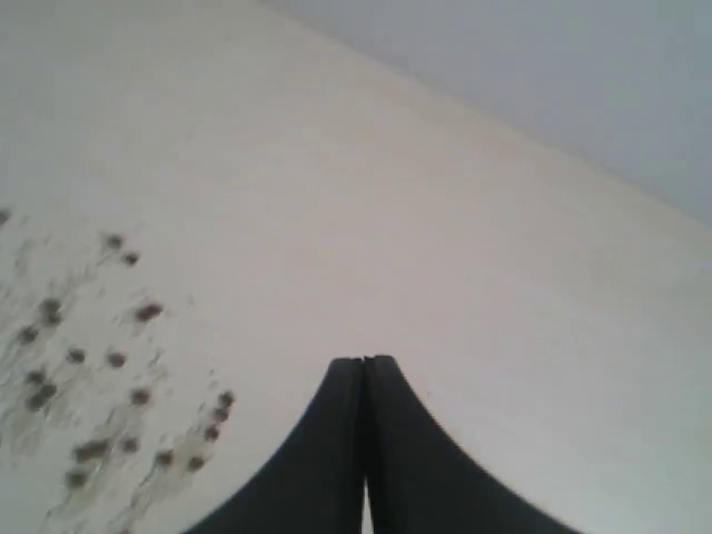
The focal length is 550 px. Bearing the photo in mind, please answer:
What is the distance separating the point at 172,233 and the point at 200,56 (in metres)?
0.167

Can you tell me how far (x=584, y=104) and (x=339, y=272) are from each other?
0.893 feet

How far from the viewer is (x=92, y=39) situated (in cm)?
42.4

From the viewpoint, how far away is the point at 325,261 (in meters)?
0.403

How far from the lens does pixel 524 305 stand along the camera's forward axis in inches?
17.69

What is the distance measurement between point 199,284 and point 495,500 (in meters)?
0.318

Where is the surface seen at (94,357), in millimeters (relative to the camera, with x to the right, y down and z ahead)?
(-152, 65, 323)

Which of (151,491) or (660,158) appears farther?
(660,158)

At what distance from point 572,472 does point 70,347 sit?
35.0cm

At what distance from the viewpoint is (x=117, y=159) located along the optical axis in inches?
15.06

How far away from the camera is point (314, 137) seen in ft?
1.481

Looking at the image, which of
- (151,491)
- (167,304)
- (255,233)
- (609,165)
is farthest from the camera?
(609,165)

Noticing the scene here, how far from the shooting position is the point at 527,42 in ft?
1.480

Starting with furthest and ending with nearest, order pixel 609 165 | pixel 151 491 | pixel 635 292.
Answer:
pixel 609 165 > pixel 635 292 > pixel 151 491

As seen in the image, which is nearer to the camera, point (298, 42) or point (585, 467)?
point (585, 467)

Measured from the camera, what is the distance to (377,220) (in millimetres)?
435

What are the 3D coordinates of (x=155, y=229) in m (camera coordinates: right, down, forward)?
(-0.133, -0.011, 0.369)

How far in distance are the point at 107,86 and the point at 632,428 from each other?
1.578 feet

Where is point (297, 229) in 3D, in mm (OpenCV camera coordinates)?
(-42, -12, 407)

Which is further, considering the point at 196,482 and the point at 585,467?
the point at 585,467

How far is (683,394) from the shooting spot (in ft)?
1.541

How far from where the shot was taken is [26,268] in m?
0.331

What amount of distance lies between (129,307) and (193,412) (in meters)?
0.076
